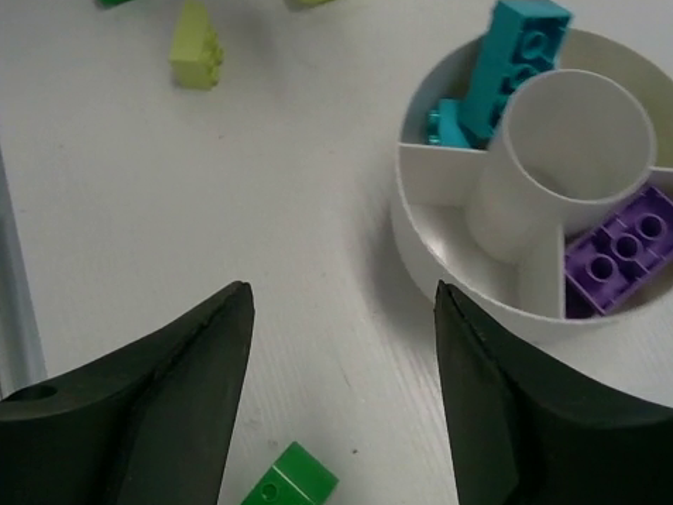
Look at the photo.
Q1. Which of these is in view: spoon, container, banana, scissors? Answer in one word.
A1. Container

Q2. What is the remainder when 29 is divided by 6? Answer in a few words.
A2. The remainder is 5

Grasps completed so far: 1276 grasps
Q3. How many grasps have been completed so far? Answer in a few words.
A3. 1276 grasps

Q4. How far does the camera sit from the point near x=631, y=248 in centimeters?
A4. I'd say 24.5 cm.

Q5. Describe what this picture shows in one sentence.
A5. Two black gripper fingers reach over a pale surface with scattered toy bricks and a round white divided container holding teal and purple bricks.

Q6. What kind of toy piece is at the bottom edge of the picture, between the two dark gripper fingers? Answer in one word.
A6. Brick

